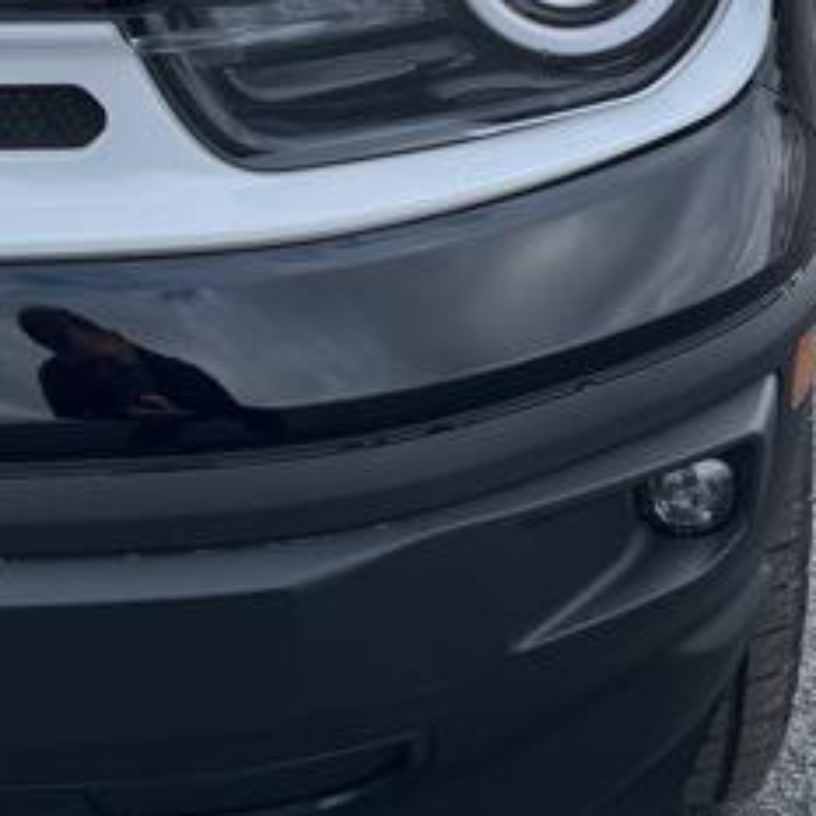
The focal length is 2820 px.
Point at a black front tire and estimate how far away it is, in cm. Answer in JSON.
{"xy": [765, 656], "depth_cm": 239.7}
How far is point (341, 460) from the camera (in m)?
2.193
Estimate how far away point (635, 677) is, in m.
2.267
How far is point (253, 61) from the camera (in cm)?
221.6
